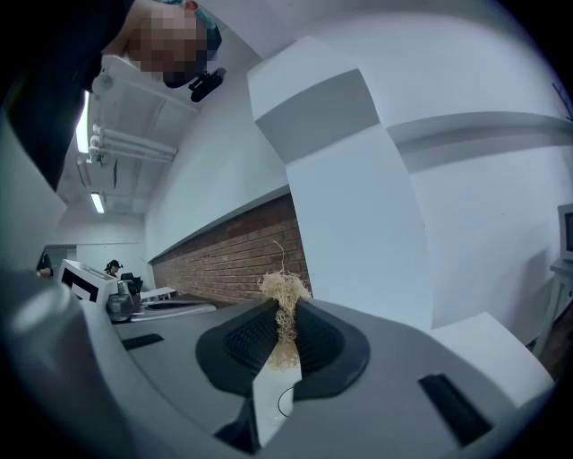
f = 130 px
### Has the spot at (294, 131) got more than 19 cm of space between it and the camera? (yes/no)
yes

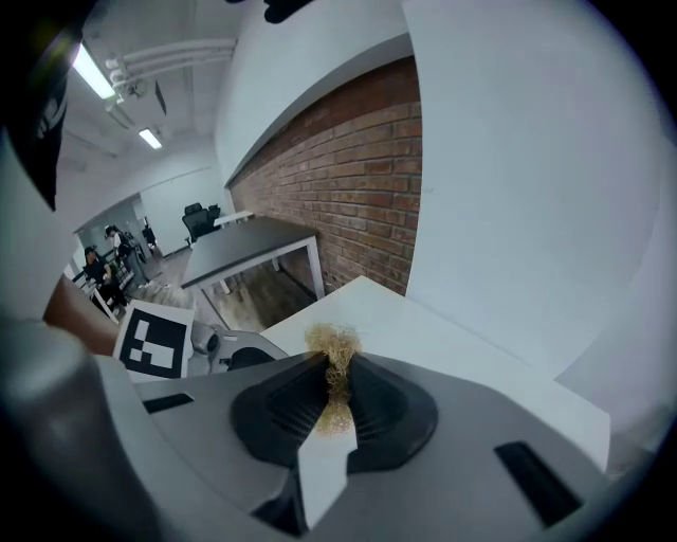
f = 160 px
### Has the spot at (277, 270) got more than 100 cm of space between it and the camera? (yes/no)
yes

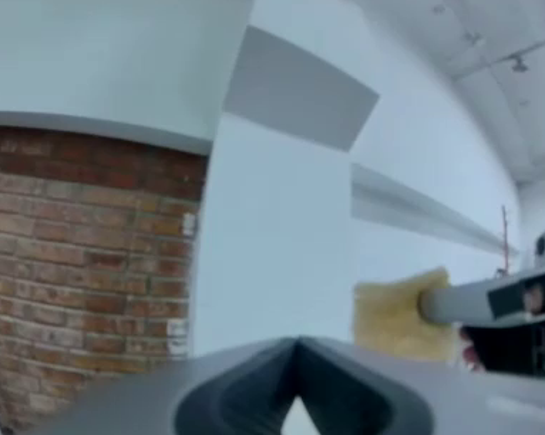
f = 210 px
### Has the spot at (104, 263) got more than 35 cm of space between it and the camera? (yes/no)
yes

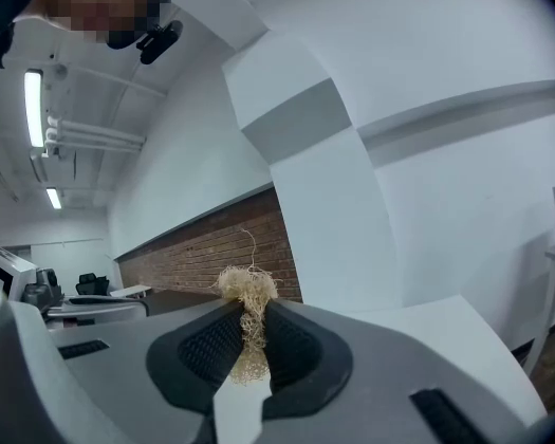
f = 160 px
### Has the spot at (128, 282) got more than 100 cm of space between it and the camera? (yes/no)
yes

